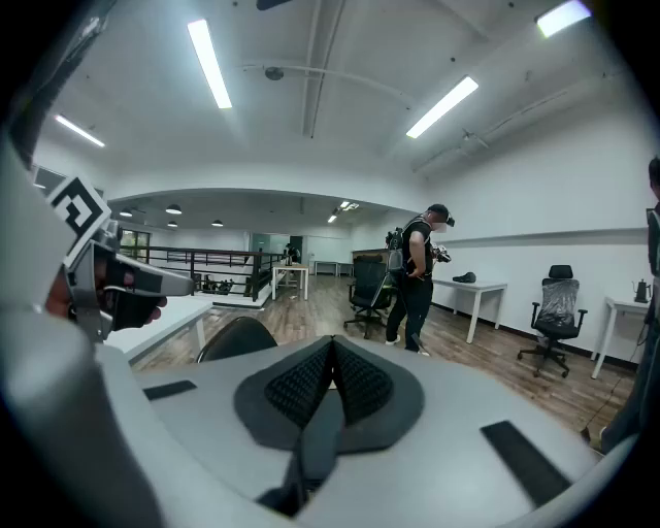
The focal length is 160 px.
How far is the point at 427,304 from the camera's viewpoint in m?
1.36

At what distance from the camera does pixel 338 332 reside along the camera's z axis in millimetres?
2013

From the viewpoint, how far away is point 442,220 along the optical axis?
49.97 inches

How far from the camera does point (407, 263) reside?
4.609 ft

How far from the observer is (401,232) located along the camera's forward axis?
4.837ft

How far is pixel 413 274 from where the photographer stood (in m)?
1.28

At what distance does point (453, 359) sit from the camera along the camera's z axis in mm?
1292

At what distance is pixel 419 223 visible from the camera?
4.279ft
